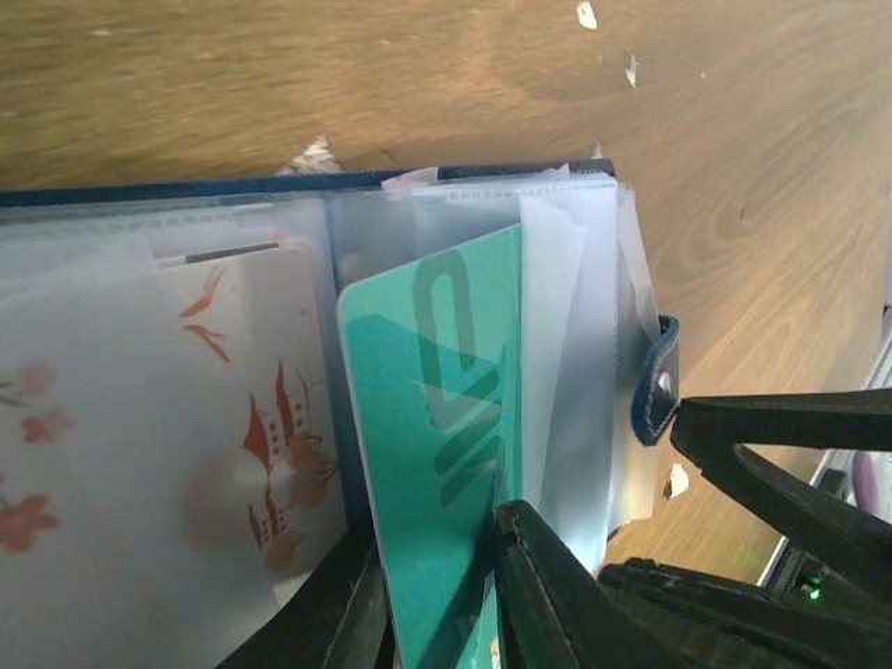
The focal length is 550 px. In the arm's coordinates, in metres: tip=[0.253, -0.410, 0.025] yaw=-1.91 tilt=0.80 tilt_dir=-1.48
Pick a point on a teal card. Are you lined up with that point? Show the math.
Teal card: pixel (428, 326)
Going straight down, the gripper lands at: (448, 536)
Error right in the picture ≈ -0.013 m
Error up in the picture ≈ 0.039 m
Picture right, in the arm's axes = (cos(yaw), sin(yaw)) = (cos(-1.91), sin(-1.91)) = (-0.333, -0.943)
Picture up, in the arm's axes = (-sin(yaw), cos(yaw)) = (0.943, -0.333)
Move = error right × picture right + error up × picture up = -0.013 × (-0.333, -0.943) + 0.039 × (0.943, -0.333) = (0.041, -0.001) m
New position = tip + move = (0.253, -0.410) + (0.041, -0.001) = (0.294, -0.411) m
Distance to move = √(0.041² + (-0.001)²) = 0.041 m
Lined up (within 0.02 m)? 0.041 ≥ 0.02, so no
